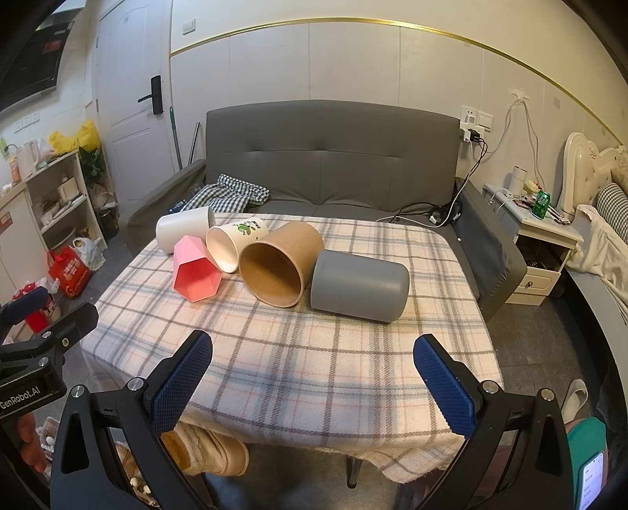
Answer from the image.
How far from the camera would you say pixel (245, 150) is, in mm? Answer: 966
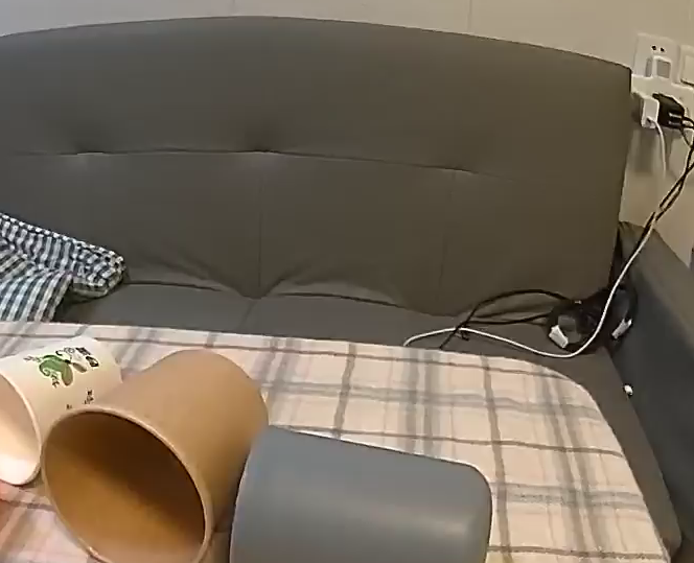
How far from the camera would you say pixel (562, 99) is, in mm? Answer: 935
